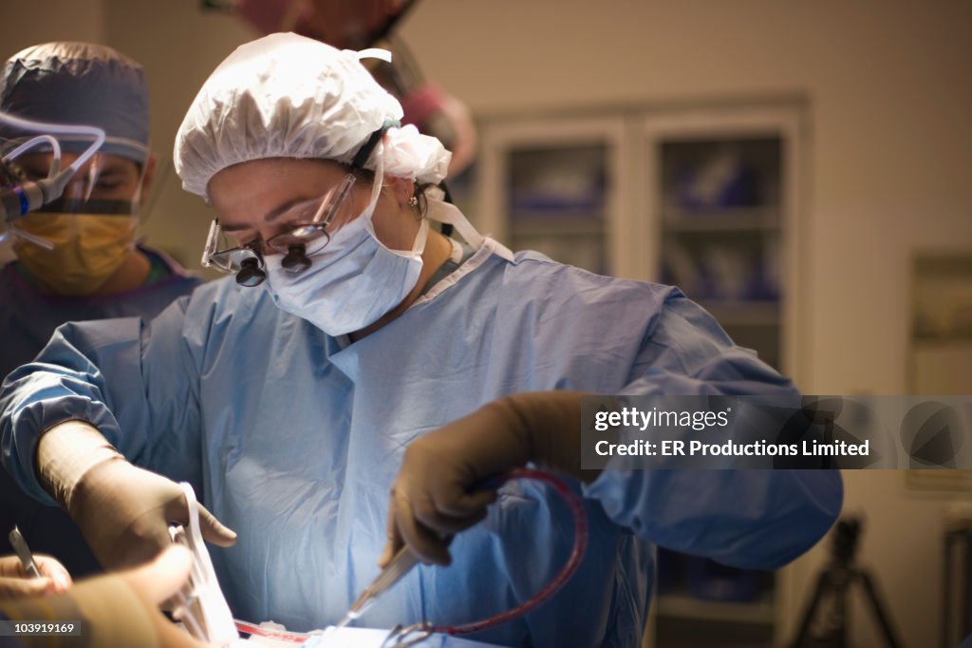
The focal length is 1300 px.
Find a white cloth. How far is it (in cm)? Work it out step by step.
Pixel: (296, 114)
Endpoints: (190, 108), (450, 153)
Span in pixels = sqrt((450 - 190)**2 + (153 - 108)**2) = 264 px
Actual span ~ 27.5 cm
Distance = focal length * actual span / span in pixels = 1300 * 27.5 / 264 = 135.4 cm
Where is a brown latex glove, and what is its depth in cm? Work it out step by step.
Pixel: (473, 461)
Endpoints: (379, 561), (579, 395)
Span in pixels = sqrt((579 - 379)**2 + (561 - 395)**2) = 260 px
Actual span ~ 24.1 cm
Distance = focal length * actual span / span in pixels = 1300 * 24.1 / 260 = 120.5 cm
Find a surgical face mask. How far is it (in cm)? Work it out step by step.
Pixel: (349, 276)
Endpoints: (279, 306), (425, 243)
Span in pixels = sqrt((425 - 279)**2 + (306 - 243)**2) = 159 px
Actual span ~ 17.5 cm
Distance = focal length * actual span / span in pixels = 1300 * 17.5 / 159 = 143.1 cm
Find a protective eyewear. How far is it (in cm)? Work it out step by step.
Pixel: (286, 241)
Endpoints: (206, 267), (350, 204)
Span in pixels = sqrt((350 - 206)**2 + (267 - 204)**2) = 157 px
Actual span ~ 16.6 cm
Distance = focal length * actual span / span in pixels = 1300 * 16.6 / 157 = 137.5 cm
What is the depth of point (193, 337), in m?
1.525
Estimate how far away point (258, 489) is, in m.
1.410
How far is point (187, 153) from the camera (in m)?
1.377
